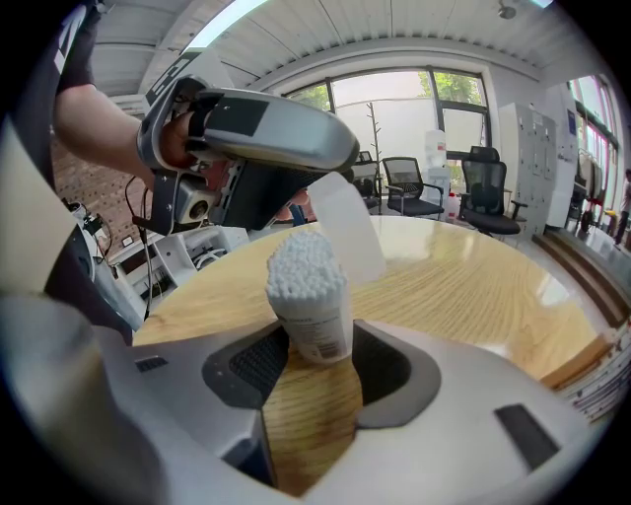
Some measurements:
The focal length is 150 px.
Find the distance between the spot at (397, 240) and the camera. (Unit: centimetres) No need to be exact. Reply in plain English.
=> The estimated depth of the spot at (397, 240) from the camera is 24 cm.
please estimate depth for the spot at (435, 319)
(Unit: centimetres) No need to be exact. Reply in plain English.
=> Measured from the camera, the spot at (435, 319) is 11 cm away.
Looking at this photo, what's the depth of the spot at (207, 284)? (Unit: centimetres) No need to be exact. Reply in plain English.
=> The distance between the lens and the spot at (207, 284) is 21 cm.
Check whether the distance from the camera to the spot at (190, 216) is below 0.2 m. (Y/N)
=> Y.
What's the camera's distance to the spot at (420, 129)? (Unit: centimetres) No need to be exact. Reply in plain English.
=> The spot at (420, 129) lies at roughly 174 cm from the camera.
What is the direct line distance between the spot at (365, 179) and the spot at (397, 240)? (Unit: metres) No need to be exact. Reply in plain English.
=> Measured point to point, the spot at (365, 179) and the spot at (397, 240) are 2.25 m apart.
